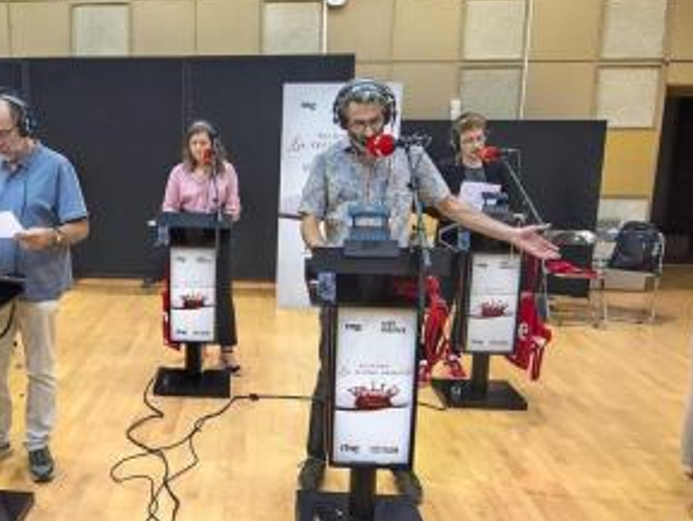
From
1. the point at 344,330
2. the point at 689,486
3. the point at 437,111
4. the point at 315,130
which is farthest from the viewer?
the point at 437,111

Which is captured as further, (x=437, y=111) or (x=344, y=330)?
(x=437, y=111)

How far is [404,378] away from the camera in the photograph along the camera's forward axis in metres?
2.67

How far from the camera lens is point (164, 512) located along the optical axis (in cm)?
313

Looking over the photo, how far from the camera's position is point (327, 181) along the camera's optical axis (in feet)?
10.2

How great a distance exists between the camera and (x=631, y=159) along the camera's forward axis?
863 centimetres

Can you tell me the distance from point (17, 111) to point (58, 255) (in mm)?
650

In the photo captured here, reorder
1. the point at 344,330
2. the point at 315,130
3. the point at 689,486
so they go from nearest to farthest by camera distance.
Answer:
the point at 344,330
the point at 689,486
the point at 315,130

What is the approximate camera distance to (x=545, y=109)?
8430 mm

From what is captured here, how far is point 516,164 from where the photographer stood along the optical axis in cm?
785

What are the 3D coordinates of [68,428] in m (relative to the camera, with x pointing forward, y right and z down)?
(3.94, -1.57, 0.95)

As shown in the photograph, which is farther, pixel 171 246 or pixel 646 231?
pixel 646 231

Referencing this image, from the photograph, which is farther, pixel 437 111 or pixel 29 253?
pixel 437 111

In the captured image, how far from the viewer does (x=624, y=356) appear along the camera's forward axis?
622cm

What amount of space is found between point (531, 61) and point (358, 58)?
1769 millimetres

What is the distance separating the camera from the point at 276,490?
345 cm

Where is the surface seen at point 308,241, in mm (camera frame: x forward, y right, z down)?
(2921, -164, -74)

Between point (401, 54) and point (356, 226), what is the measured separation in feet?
20.0

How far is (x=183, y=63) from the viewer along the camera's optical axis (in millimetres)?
7568

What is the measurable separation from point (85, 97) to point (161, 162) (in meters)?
1.07

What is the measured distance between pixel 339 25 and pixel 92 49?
2.71m

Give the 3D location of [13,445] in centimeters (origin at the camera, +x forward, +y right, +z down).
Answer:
(363, -176, 98)

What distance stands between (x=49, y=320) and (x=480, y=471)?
7.43ft
